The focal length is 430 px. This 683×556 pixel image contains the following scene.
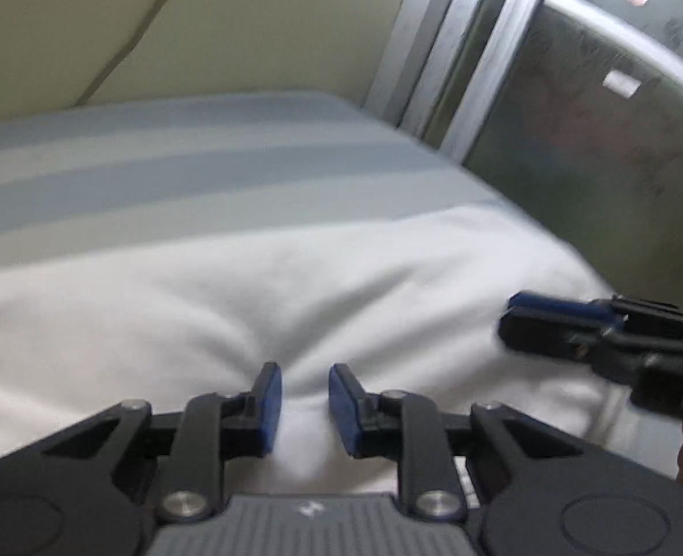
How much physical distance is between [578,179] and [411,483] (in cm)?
60.8

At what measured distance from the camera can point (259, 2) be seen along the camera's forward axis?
446mm

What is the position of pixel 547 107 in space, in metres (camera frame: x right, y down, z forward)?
(0.299, -0.241, 0.540)

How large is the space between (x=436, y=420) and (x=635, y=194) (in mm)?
579

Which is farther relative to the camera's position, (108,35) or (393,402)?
(108,35)

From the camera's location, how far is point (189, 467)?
0.068m

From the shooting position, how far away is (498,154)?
24.40 inches

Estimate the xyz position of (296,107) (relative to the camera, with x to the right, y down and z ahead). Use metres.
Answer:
(-0.056, -0.219, 0.530)

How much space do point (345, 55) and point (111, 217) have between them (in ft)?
1.586

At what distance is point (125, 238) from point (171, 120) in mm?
204

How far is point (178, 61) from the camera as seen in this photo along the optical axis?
1.426ft

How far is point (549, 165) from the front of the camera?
0.569 metres

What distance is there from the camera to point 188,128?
0.396 meters

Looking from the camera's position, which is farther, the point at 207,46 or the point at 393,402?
the point at 207,46

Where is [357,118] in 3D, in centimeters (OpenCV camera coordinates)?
(2.4, -21.8, 57.1)

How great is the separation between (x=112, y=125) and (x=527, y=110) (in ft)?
1.781

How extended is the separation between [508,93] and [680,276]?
1.198ft

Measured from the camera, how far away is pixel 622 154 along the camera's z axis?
0.490 meters

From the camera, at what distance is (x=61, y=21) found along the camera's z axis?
30.2cm

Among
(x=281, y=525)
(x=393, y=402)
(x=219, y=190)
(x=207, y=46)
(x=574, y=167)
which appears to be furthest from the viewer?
(x=574, y=167)

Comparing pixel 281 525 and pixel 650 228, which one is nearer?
pixel 281 525

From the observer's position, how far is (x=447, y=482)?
6.6 centimetres

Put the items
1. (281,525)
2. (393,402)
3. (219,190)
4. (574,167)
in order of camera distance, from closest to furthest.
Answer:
(281,525)
(393,402)
(219,190)
(574,167)
